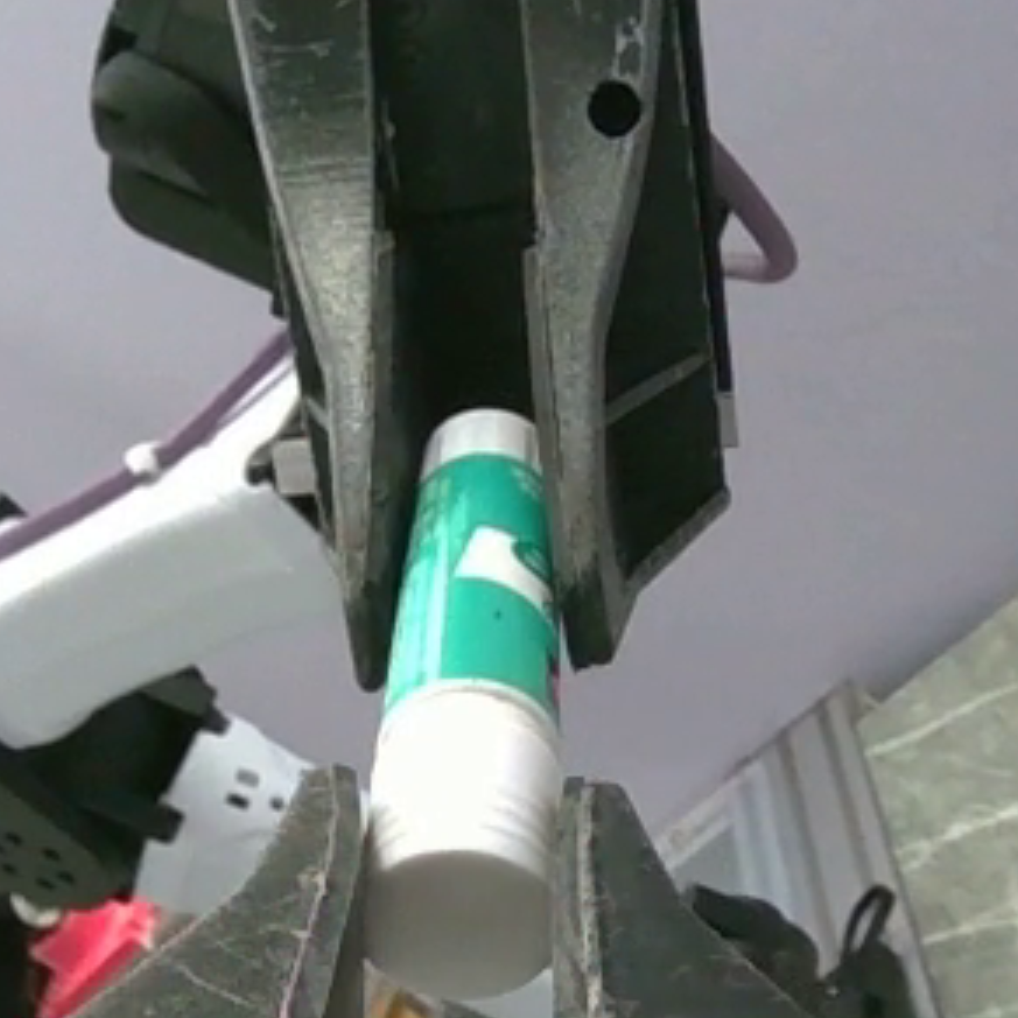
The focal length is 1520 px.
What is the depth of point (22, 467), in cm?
82.7
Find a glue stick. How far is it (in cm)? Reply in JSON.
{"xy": [467, 778], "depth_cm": 14.2}
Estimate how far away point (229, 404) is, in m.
0.436
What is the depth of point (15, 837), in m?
0.523
